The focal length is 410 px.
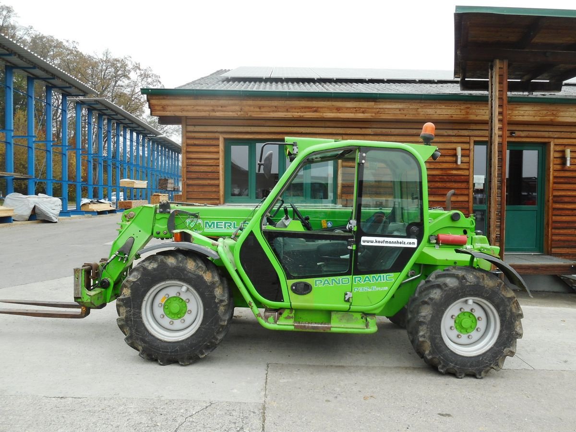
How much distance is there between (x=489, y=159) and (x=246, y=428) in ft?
20.1

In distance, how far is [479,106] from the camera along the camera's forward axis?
8664 millimetres

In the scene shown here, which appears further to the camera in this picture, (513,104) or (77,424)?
(513,104)

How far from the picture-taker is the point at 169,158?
4853 centimetres

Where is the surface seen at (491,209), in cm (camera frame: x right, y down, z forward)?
(345, -11, 695)

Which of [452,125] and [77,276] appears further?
[452,125]

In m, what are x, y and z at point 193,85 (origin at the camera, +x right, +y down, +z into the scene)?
(-2.20, -3.06, 9.61)

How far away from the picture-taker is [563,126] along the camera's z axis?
9.20m

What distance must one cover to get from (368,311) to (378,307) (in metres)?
0.09

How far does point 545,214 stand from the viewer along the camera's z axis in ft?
31.0

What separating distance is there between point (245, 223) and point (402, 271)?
1.80 metres

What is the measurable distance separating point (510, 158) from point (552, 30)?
11.9ft

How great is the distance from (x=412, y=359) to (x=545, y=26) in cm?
550

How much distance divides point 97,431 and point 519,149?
9.87 m

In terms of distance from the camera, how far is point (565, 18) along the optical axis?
6.09 metres

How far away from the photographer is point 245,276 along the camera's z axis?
3.84 metres

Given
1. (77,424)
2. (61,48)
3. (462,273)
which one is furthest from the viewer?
(61,48)

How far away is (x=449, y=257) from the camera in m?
4.02

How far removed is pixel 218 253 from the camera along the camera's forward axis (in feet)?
12.8

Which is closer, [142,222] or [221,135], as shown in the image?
[142,222]

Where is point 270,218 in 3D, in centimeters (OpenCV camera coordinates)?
(-17, 2, 398)

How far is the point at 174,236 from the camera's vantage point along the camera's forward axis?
429 centimetres

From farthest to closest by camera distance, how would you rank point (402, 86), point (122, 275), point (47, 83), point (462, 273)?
point (47, 83) > point (402, 86) > point (122, 275) > point (462, 273)
